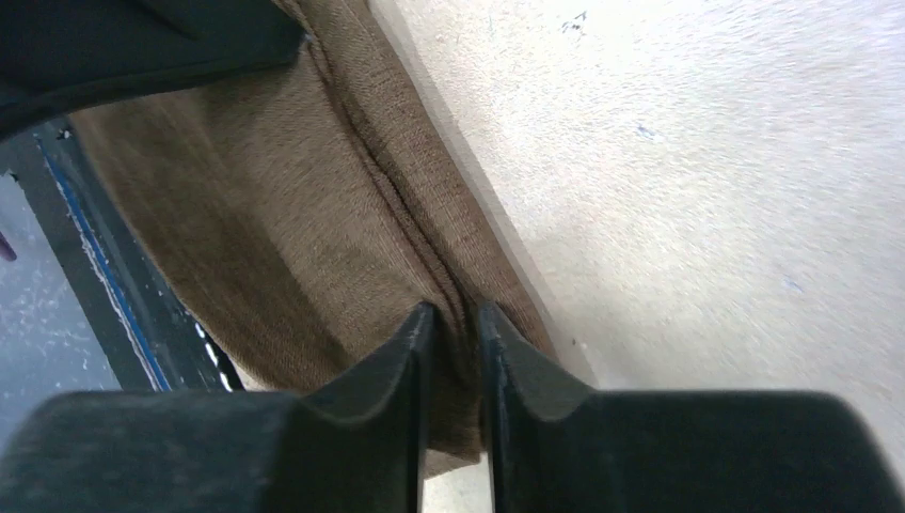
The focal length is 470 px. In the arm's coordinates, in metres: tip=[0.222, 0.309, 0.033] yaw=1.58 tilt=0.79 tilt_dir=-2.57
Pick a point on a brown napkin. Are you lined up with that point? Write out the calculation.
Brown napkin: at (281, 179)
Spot straight below the gripper: (459, 309)
Error right in the picture ~ -0.069 m
Error up in the picture ~ 0.041 m
Picture right, in the arm's axes = (cos(yaw), sin(yaw)) = (cos(1.58), sin(1.58)) = (-0.009, 1.000)
Picture up, in the arm's axes = (-sin(yaw), cos(yaw)) = (-1.000, -0.009)
Move = error right * picture right + error up * picture up = -0.069 * (-0.009, 1.000) + 0.041 * (-1.000, -0.009) = (-0.040, -0.069) m
Goal = tip + move = (0.222, 0.309) + (-0.040, -0.069) = (0.182, 0.240) m
Distance to move = sqrt((-0.040)**2 + (-0.069)**2) = 0.080 m
Lined up (within 0.02 m)? 0.080 >= 0.02, so no
